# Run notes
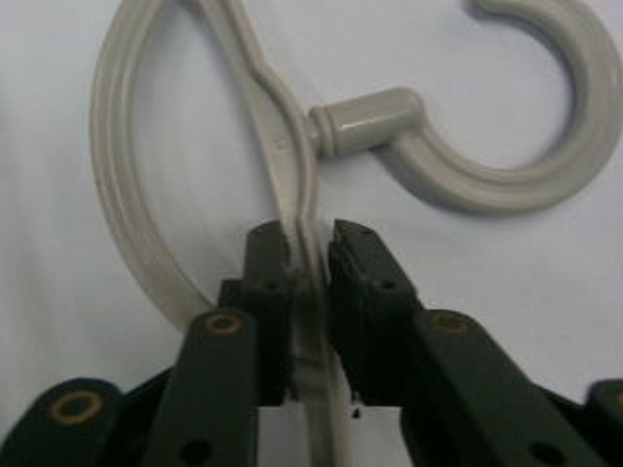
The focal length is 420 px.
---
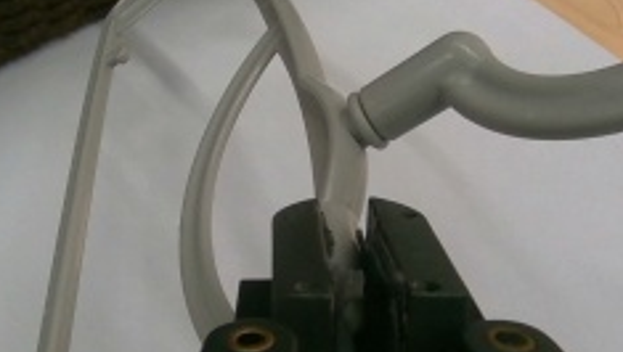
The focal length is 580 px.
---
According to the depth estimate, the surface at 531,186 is 12.1 inches from the camera.
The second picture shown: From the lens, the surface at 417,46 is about 14.1 inches away.
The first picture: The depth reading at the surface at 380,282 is 2.9 inches.
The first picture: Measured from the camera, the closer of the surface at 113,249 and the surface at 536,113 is the surface at 113,249.
